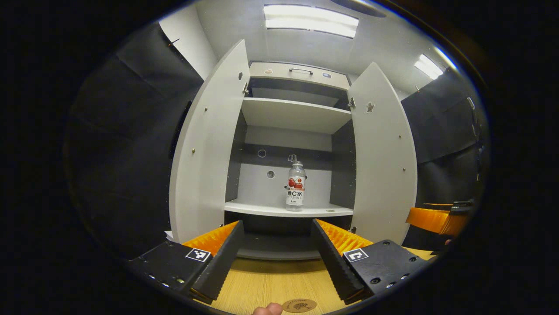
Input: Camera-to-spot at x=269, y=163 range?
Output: 70.5 cm
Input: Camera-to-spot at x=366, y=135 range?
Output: 43.0 cm
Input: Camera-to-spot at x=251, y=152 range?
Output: 70.5 cm
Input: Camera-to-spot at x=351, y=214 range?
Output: 44.4 cm
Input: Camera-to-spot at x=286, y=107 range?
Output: 54.4 cm
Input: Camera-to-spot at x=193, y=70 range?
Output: 75.7 cm
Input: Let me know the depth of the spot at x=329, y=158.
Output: 74.7 cm
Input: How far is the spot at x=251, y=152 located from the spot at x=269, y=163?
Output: 11.3 cm
